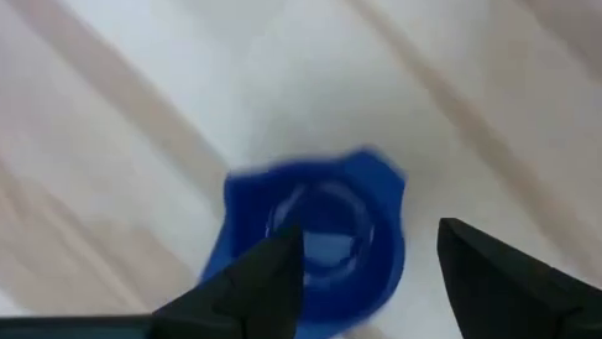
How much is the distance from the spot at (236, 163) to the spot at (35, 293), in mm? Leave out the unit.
102
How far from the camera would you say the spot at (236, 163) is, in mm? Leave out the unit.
141
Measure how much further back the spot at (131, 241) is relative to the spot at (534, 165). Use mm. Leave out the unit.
34
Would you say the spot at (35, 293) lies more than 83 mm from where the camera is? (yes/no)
yes
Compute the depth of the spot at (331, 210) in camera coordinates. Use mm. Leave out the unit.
127
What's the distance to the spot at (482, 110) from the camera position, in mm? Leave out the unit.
122
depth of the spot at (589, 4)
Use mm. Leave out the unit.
110
